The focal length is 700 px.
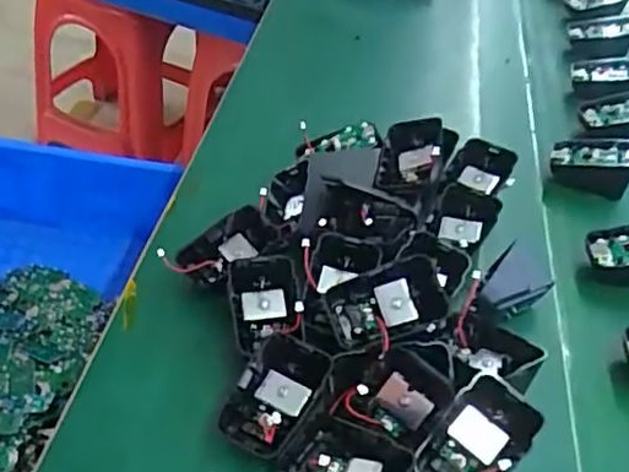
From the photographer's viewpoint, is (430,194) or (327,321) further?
(430,194)

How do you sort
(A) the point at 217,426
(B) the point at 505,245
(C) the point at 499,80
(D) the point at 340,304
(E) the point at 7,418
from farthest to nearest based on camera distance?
(C) the point at 499,80
(E) the point at 7,418
(B) the point at 505,245
(D) the point at 340,304
(A) the point at 217,426

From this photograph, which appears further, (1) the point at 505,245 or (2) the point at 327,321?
(1) the point at 505,245

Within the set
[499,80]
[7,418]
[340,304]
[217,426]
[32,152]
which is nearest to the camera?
[217,426]

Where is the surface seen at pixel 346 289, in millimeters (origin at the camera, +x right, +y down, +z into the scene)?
(19, 34, 437)

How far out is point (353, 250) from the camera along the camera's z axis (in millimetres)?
475

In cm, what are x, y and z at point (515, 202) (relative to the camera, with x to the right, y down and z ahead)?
(14.4, -2.3, 52.3)

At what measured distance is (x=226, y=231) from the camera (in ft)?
1.65

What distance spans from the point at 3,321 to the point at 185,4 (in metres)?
0.72

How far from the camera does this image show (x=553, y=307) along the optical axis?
48.9cm

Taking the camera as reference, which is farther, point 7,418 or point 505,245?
point 7,418

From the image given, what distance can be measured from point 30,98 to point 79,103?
0.29m

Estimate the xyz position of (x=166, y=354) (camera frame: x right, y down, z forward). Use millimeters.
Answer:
(-92, 74, 422)

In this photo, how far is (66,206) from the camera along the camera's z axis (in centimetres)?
105.4

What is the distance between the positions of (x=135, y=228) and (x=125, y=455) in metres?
0.72

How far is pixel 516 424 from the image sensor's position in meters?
0.38

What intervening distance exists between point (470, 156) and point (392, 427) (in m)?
0.27

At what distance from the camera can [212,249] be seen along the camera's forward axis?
0.48 meters

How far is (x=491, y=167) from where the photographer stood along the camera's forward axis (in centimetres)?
58.1

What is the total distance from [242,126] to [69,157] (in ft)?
1.25

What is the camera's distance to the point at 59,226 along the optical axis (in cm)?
106.8

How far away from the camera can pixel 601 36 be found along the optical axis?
2.835 feet

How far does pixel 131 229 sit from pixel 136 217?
0.073ft
